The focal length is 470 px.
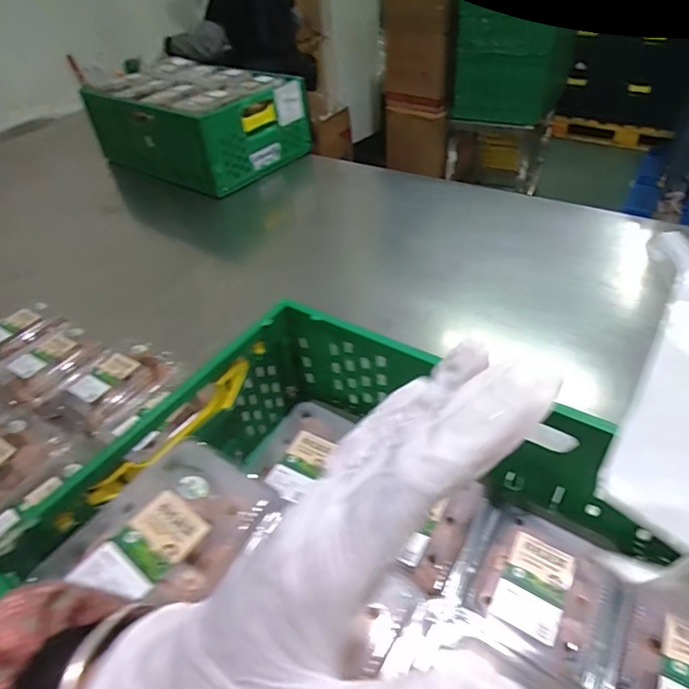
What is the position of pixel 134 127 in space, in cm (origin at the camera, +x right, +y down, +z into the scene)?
(-56.8, -58.5, 127.1)

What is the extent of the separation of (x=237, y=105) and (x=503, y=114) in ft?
4.622

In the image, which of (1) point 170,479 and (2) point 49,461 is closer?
(1) point 170,479

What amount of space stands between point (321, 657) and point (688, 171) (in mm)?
2595

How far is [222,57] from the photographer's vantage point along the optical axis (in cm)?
183.7

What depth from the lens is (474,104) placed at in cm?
210.5

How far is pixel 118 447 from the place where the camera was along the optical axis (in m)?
0.444

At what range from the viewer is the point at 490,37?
6.142 feet

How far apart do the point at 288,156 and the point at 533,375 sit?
4.589ft

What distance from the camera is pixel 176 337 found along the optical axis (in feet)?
3.091

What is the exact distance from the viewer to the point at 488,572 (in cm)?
47.8

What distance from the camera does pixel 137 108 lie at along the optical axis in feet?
4.102

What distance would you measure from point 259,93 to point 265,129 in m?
0.086

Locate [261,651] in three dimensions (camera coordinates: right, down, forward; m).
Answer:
(-0.023, 0.086, 0.132)

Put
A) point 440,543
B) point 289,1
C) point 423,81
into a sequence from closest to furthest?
point 440,543 → point 289,1 → point 423,81

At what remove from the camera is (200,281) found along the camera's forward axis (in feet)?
4.847

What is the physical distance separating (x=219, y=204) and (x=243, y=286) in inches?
11.44

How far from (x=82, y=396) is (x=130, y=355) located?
92 mm

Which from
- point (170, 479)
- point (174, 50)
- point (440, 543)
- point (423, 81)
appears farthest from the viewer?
point (423, 81)

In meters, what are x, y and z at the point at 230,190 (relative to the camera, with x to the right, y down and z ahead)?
(-0.310, -0.419, 1.283)

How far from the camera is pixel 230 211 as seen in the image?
134.5 centimetres

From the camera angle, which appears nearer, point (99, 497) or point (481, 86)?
point (99, 497)
